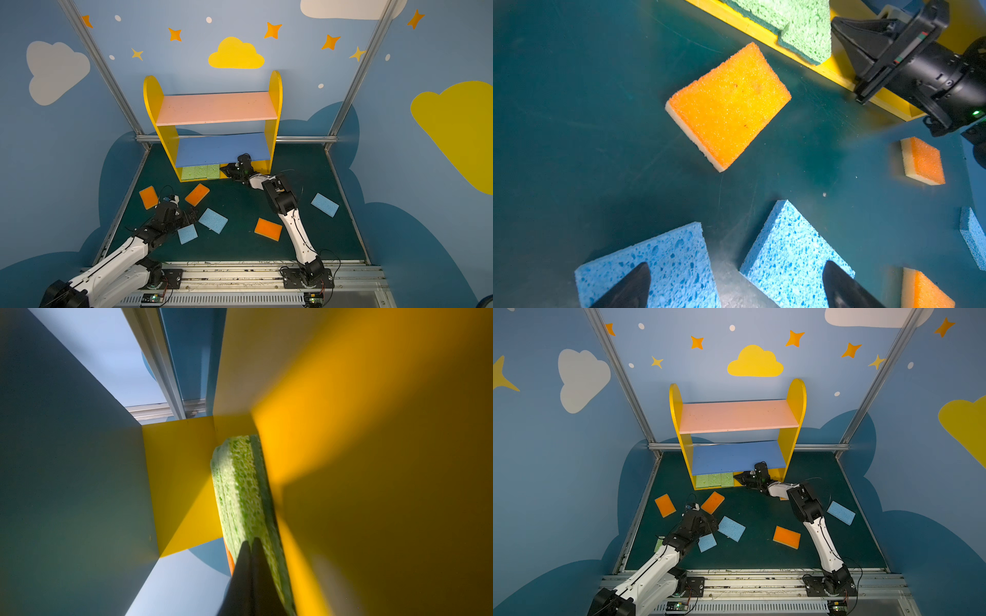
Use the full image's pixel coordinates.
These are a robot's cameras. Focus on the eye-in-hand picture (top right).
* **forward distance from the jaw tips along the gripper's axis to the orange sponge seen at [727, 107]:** 3.7 inches
